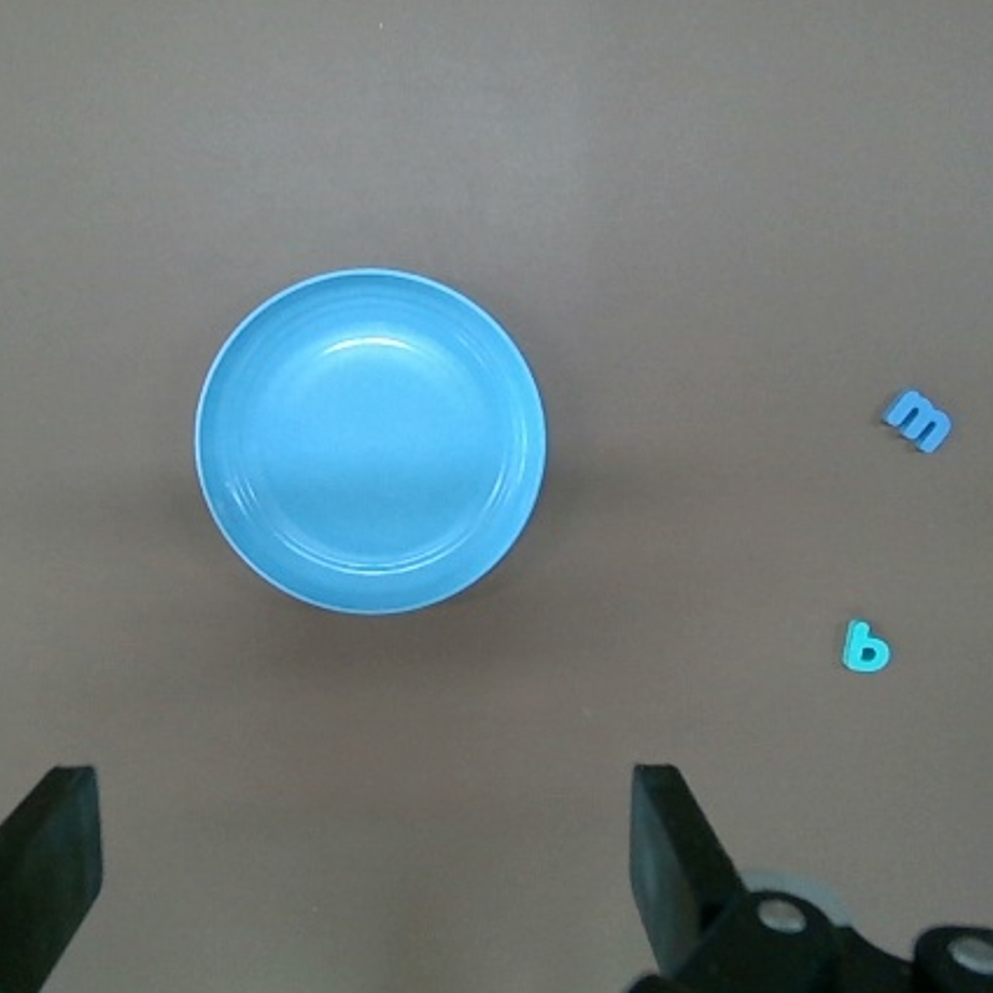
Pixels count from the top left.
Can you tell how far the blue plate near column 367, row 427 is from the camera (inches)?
Approx. 20.8 inches

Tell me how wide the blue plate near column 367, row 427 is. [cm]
Approx. 19.5 centimeters

